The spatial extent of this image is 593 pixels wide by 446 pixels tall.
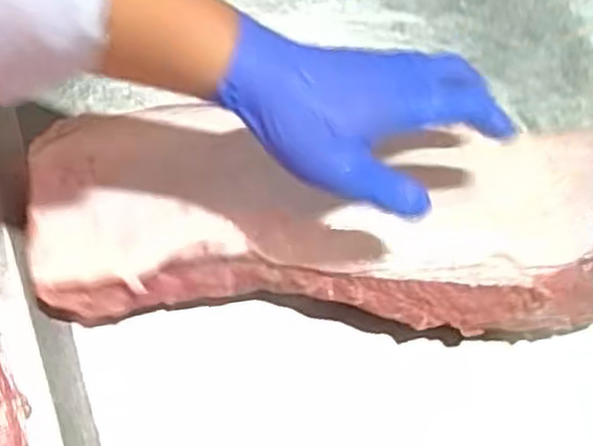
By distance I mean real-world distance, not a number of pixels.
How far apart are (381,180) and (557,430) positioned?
0.251 meters

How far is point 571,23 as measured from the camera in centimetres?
64.5

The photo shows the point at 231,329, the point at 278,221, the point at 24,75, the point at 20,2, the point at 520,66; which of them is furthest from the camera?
the point at 520,66

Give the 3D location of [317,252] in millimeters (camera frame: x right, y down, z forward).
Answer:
(13, 19, 511)

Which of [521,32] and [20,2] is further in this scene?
[521,32]

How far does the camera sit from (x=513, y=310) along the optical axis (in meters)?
0.523

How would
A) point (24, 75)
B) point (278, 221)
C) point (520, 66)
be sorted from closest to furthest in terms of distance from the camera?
point (24, 75) < point (278, 221) < point (520, 66)

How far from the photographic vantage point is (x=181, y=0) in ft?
1.219

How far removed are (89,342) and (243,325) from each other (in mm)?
109

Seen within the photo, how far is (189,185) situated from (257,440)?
0.612ft

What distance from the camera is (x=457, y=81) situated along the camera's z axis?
45.1cm

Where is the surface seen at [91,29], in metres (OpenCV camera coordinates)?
(-0.091, -0.086, 0.347)

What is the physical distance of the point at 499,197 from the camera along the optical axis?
52.4 centimetres

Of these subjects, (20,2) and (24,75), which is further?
(24,75)

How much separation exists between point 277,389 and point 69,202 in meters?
0.196

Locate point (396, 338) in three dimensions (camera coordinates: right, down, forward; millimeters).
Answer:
(70, 82, 570)

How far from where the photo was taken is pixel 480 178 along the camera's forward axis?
530mm

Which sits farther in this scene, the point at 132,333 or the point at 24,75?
the point at 132,333

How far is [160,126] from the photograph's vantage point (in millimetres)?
534

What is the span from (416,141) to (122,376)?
0.852ft

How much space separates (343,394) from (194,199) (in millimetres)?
177

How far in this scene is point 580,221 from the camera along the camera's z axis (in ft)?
1.703

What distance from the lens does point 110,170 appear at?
1.696 ft
